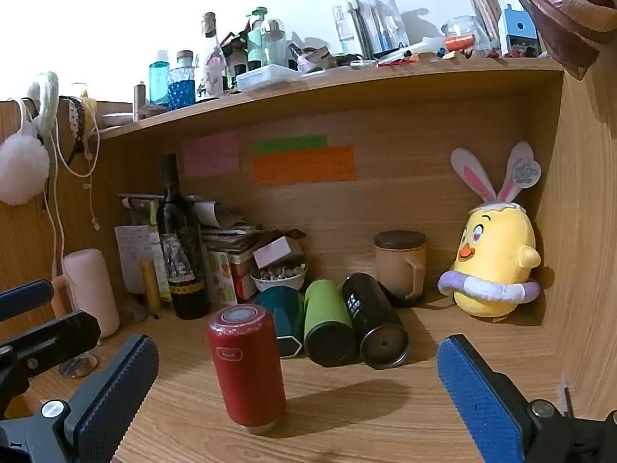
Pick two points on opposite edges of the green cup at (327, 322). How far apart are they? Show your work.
True size ~ 5.8 cm
Endpoints: (304, 326), (350, 319)
Size in pixels = sqrt((350 - 304)**2 + (326 - 319)**2) = 47 px
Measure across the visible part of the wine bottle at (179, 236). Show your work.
True size ~ 7.1 cm
Endpoints: (159, 239), (199, 234)
Size in pixels = sqrt((199 - 159)**2 + (239 - 234)**2) = 40 px
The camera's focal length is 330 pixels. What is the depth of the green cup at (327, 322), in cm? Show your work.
Distance = focal length * true size / size in pixels = 330 * 5.8 / 47 = 40.7 cm
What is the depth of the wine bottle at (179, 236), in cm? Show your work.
Distance = focal length * true size / size in pixels = 330 * 7.1 / 40 = 58.6 cm
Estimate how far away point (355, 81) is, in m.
0.353
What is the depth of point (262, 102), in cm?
42.2
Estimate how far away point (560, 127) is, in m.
0.300
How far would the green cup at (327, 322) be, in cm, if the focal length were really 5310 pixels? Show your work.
Distance = focal length * true size / size in pixels = 5310 * 5.8 / 47 = 655.3 cm
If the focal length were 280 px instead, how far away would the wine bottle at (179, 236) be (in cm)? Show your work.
Distance = focal length * true size / size in pixels = 280 * 7.1 / 40 = 49.7 cm
